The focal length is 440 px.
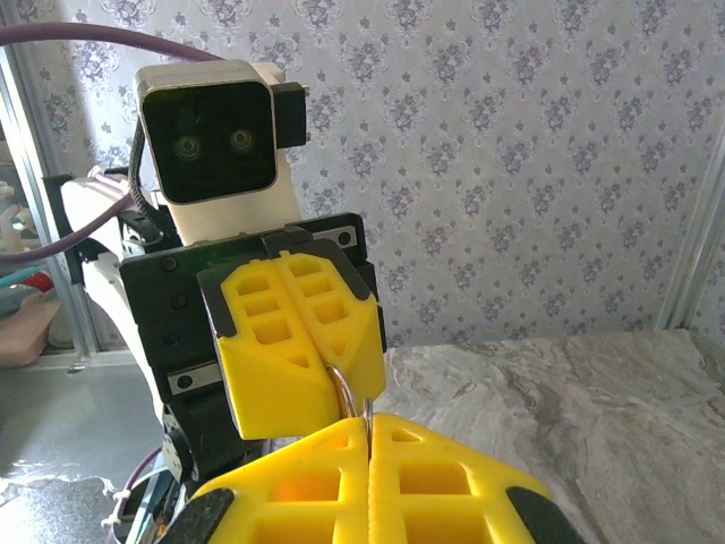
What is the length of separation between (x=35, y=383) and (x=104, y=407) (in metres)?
0.132

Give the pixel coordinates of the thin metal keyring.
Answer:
(349, 391)

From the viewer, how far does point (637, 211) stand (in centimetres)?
73.5

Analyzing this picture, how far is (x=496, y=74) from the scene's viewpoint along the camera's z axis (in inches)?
24.38

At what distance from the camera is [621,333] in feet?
2.477

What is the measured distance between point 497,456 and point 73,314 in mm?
635

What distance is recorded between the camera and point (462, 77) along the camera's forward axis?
61.6cm

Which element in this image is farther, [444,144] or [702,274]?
[702,274]

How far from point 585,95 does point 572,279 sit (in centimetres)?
30.4

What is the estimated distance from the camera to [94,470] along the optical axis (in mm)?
487

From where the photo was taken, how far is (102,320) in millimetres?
693

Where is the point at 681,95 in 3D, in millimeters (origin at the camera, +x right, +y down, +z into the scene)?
(482, -268, 665)

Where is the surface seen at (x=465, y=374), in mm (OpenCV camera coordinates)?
(149, 151, 653)

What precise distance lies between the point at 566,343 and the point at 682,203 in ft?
1.019

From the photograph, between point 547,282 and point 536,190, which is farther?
point 547,282

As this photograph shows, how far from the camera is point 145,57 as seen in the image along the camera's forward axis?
0.557 meters

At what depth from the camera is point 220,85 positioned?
0.464ft

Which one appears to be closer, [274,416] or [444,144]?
[274,416]
